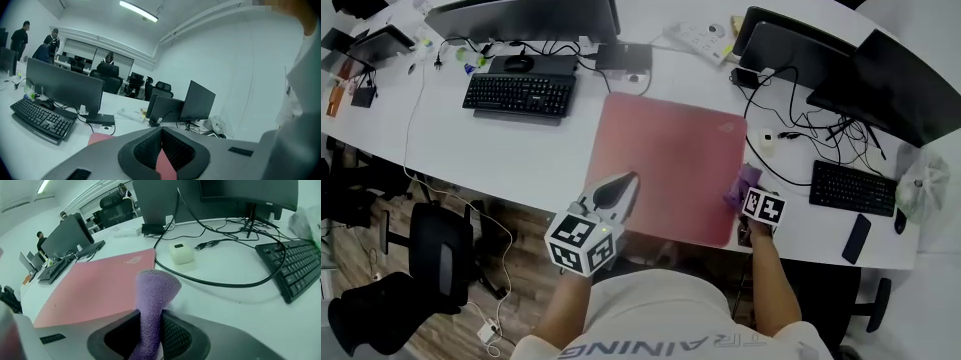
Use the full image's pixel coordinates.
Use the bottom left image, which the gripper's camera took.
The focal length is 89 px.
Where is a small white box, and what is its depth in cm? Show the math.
Position in the image: (181, 253)
Endpoints: (170, 254), (193, 249)
Size in pixels = sqrt((193 - 170)^2 + (254 - 249)^2) = 24 px
True size ≈ 5.1 cm
Depth = focal length * true size / size in pixels = 89 * 5.1 / 24 = 18.9 cm
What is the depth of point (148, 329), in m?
0.084
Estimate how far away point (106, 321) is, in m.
0.065
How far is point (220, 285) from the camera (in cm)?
11.5
